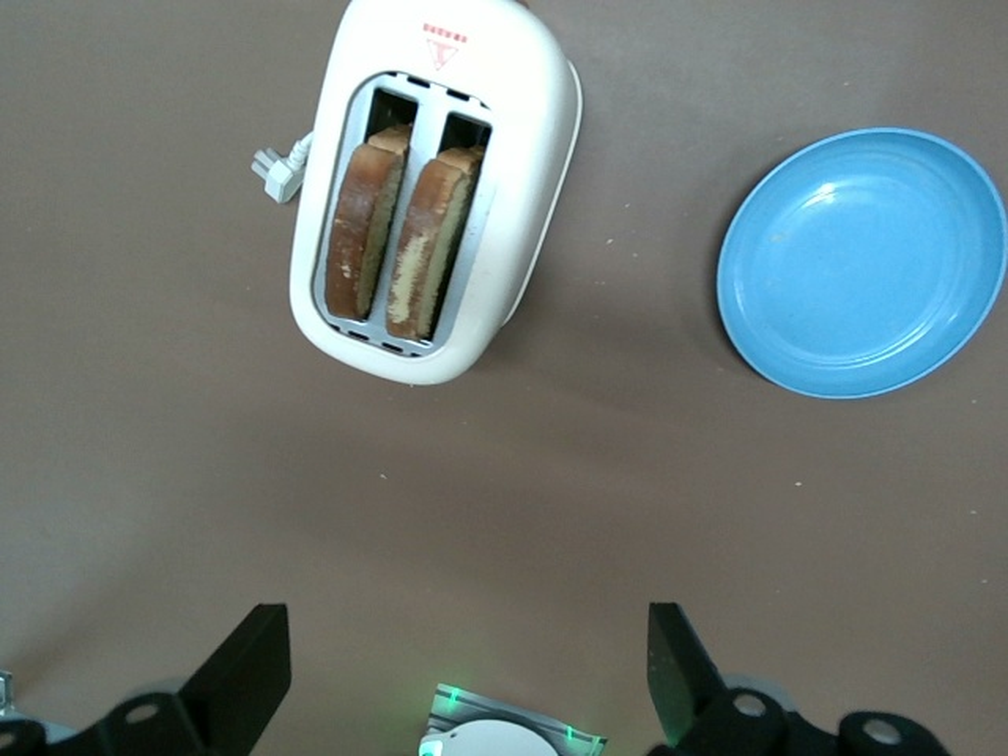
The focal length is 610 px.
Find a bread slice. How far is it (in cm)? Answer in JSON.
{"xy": [366, 205], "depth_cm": 31.0}
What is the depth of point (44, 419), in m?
0.631
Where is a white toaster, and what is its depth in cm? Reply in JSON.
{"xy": [474, 71], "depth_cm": 31.1}
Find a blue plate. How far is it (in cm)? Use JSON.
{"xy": [862, 266], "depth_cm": 46.0}
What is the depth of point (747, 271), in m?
0.470
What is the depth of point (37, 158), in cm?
53.3
